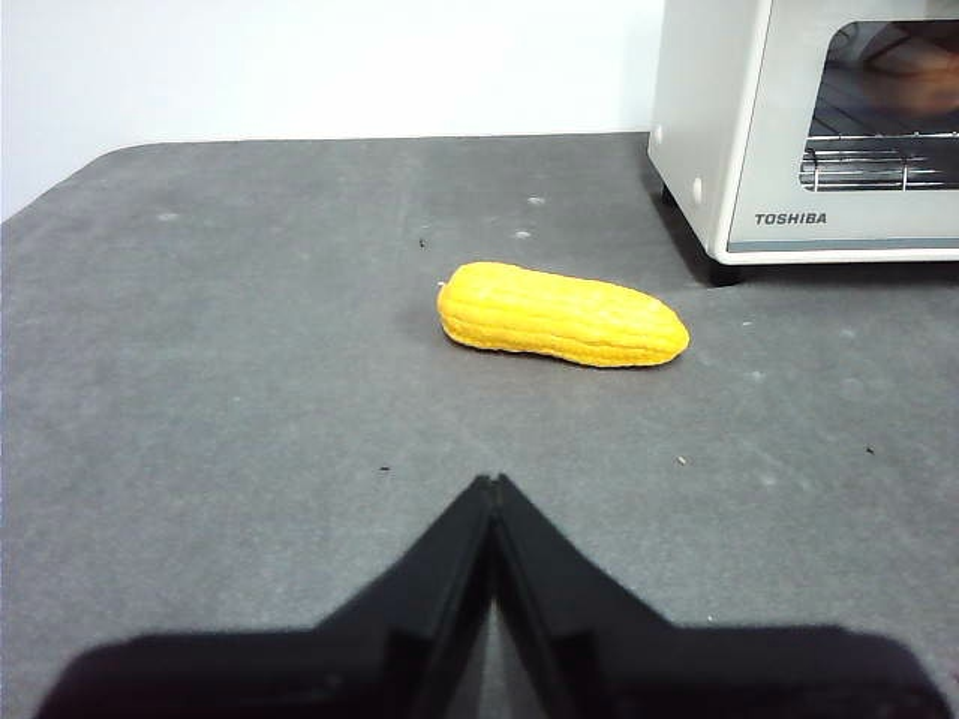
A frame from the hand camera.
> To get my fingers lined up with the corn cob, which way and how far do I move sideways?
0.036 m right
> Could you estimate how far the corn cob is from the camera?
0.352 m
